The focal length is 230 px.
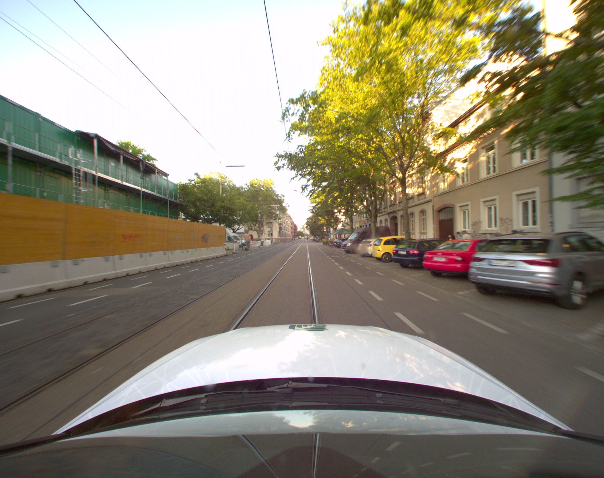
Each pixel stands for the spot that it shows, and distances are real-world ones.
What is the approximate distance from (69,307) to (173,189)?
27.0 meters

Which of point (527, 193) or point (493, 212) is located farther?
point (493, 212)

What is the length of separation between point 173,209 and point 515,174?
106 feet

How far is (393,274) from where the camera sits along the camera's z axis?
10.0 meters

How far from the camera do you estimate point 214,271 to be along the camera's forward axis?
11.7 m

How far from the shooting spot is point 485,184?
13515mm

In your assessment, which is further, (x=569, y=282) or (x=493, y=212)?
(x=493, y=212)

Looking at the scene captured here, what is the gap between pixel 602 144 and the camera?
4.48 meters

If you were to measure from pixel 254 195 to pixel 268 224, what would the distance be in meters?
10.0

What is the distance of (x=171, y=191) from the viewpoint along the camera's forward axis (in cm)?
2885

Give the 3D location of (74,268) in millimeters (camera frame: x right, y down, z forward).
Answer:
(-8401, 1073, 8631)

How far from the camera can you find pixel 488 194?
13.4 metres

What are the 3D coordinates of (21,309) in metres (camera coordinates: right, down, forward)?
(-6.89, 1.71, 5.76)

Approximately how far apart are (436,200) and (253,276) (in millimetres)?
16493

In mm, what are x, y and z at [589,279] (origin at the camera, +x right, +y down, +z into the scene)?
(6188, 861, 4933)

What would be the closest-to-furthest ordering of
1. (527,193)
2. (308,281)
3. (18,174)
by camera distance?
1. (308,281)
2. (527,193)
3. (18,174)

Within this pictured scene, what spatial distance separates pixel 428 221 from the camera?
65.6 ft

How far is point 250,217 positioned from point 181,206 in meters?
13.7

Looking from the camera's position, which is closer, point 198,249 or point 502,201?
point 502,201

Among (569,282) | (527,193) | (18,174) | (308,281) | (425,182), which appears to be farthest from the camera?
(425,182)

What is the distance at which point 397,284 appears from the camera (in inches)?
302

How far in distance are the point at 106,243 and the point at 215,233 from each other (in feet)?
38.7

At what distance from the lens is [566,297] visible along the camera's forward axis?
182 inches
